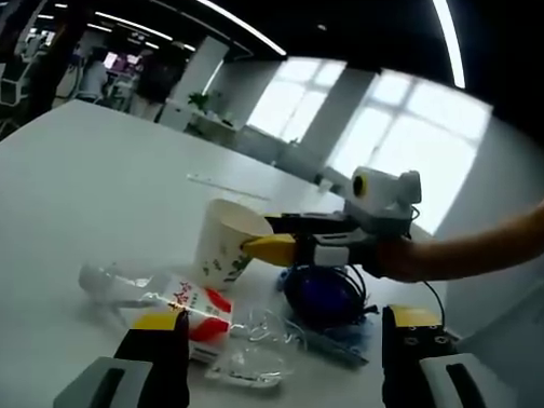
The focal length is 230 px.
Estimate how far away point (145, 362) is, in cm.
6.0
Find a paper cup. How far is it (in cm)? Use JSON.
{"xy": [214, 261], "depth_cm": 21.6}
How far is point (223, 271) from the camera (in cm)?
22.1
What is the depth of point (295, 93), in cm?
363.0
